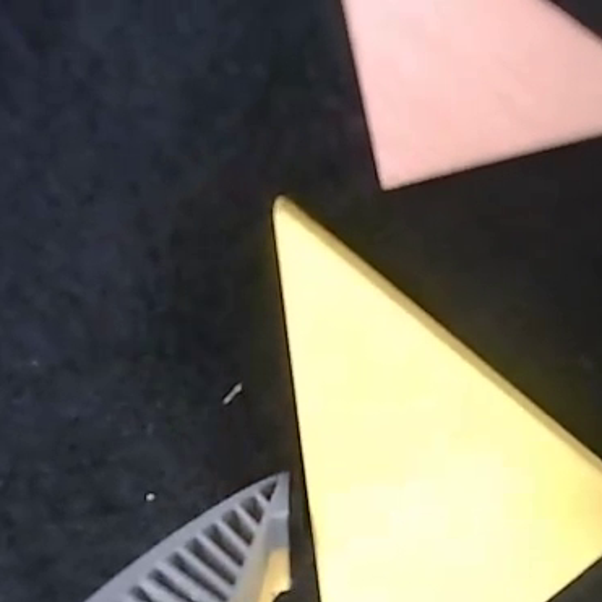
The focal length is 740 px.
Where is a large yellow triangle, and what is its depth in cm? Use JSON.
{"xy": [429, 489], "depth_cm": 10.4}
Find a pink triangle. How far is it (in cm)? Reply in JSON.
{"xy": [494, 73], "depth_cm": 8.2}
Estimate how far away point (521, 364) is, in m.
0.098
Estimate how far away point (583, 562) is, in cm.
10.8
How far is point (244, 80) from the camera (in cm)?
8.2
